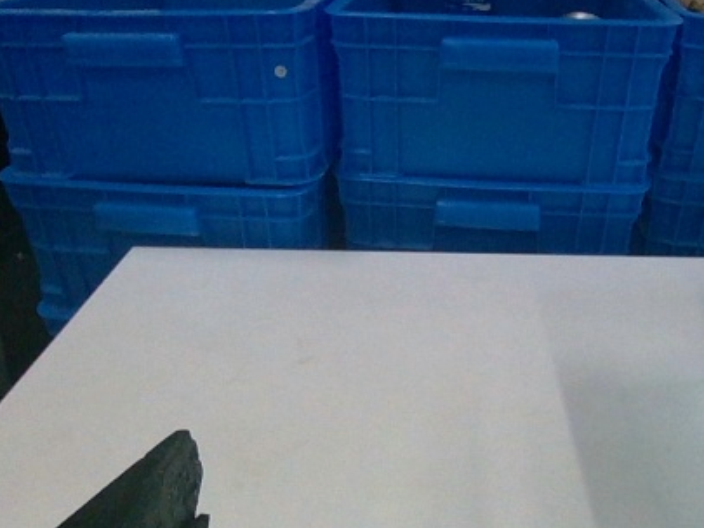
From the camera's viewpoint, the farther of the spot at pixel (46, 287) and the spot at pixel (92, 162) is the spot at pixel (46, 287).
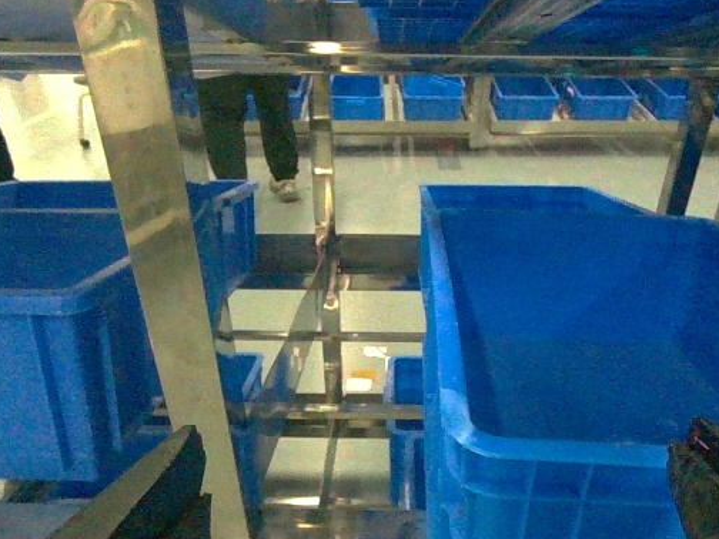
From the camera's viewpoint, the farther of the spot at pixel (84, 445) and the spot at pixel (611, 374) is the spot at pixel (611, 374).
